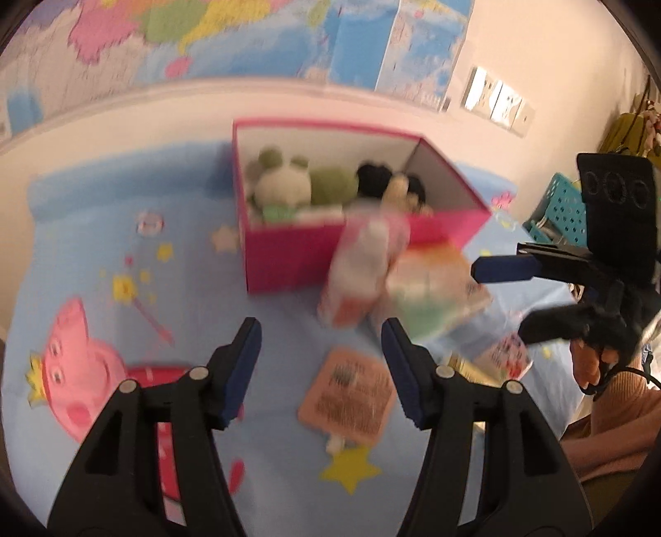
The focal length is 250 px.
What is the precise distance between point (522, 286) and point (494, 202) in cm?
29.9

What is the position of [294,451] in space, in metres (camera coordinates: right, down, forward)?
(-0.020, 0.144, 0.150)

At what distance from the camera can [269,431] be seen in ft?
0.52

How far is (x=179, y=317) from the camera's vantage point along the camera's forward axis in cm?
20.3

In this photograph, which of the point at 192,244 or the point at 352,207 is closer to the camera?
the point at 192,244

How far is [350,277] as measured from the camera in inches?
7.00

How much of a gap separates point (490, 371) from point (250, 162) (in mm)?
367

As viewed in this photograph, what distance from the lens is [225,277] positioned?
24.2 cm

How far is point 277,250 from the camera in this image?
19.0 centimetres

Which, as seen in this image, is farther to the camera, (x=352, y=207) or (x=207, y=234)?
(x=352, y=207)

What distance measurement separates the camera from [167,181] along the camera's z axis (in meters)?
0.29

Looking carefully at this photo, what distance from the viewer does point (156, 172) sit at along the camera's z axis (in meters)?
0.28

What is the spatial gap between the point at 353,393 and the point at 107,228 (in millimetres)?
346

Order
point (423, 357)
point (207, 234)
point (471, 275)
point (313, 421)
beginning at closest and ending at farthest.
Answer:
point (423, 357) < point (471, 275) < point (313, 421) < point (207, 234)

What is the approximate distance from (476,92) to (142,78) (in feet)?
1.74

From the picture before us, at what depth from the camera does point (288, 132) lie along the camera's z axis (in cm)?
28.3

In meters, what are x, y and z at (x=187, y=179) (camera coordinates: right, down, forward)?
(-0.184, -0.110, 0.305)

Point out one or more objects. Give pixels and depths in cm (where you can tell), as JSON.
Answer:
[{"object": "pig cartoon", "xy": [78, 371]}, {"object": "orange packet", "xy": [345, 402], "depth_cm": 17.6}, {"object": "blue cartoon sheet", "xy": [103, 231], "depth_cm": 24.1}, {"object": "pink box", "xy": [288, 264], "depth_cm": 21.0}]
